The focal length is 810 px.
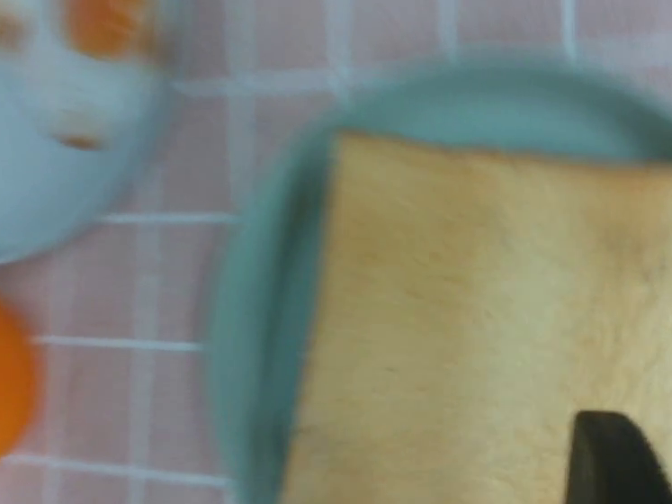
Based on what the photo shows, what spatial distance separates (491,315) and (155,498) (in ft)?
0.553

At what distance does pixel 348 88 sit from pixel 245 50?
0.051 metres

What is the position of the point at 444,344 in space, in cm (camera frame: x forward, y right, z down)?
(23.2, 3.1, 2.7)

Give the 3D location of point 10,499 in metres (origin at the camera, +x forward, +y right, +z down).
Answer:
(0.353, -0.137, 0.104)

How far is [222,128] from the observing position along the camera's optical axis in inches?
13.25

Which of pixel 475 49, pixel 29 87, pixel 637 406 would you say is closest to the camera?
pixel 637 406

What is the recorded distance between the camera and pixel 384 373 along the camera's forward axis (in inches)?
9.29

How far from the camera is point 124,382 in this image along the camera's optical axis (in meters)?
0.340

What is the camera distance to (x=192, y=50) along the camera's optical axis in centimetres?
34.5

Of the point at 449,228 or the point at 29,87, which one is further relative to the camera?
the point at 29,87

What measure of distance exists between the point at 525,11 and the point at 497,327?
125 millimetres

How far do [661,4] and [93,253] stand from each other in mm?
243

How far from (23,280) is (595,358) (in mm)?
256

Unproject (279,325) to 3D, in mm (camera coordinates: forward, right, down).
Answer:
(309, -21, 28)

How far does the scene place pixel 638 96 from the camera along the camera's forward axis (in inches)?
9.55

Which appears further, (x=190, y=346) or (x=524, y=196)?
(x=190, y=346)

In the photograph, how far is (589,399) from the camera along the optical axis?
0.716 ft

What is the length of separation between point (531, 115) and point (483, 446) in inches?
4.47

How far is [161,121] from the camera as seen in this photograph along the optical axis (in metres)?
0.344

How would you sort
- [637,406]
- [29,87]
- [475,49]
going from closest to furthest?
[637,406], [475,49], [29,87]

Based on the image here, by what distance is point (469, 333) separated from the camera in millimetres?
231

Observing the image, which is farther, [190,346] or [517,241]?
[190,346]

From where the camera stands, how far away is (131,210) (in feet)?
1.142
